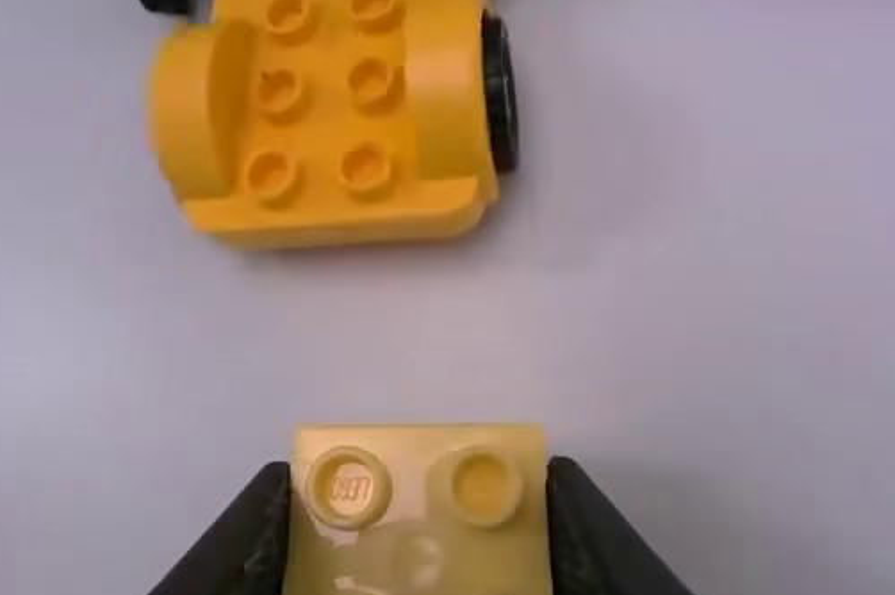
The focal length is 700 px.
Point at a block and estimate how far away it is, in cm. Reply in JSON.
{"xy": [416, 554], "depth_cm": 8.1}
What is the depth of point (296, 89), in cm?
11.5
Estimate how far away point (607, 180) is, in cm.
12.5
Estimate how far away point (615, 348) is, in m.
0.114
